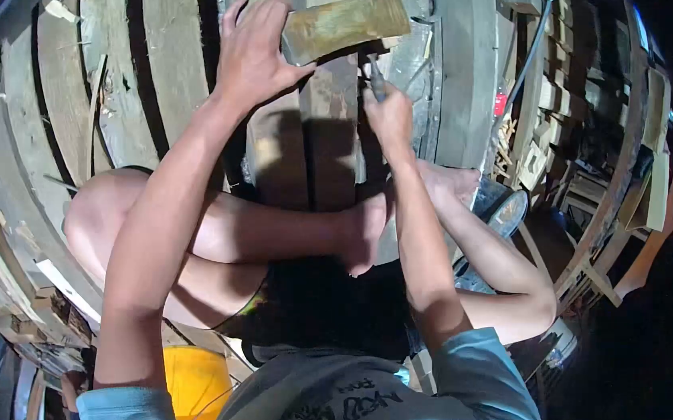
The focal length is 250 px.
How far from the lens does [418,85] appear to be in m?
0.48

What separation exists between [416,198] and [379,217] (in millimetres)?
91

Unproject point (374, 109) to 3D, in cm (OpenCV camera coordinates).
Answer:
(6.1, -15.6, 35.7)

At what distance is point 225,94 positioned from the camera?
0.711 feet

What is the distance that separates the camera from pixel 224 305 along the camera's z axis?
0.27m

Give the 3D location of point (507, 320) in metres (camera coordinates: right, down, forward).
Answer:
(0.332, 0.205, 0.352)

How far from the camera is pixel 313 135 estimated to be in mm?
334

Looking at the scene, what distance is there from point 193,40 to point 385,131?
0.29m

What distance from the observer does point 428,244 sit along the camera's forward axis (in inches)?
12.81

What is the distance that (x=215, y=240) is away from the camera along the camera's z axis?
25.9 cm

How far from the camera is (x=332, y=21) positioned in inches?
8.43

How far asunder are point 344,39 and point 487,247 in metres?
0.43

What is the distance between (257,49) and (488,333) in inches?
15.89

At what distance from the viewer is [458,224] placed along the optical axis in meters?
0.45

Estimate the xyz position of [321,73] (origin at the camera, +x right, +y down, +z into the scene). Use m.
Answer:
(-0.016, -0.178, 0.285)

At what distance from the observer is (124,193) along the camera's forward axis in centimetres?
17.5

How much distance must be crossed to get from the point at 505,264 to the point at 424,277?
22.6cm

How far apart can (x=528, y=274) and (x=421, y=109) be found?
1.417ft
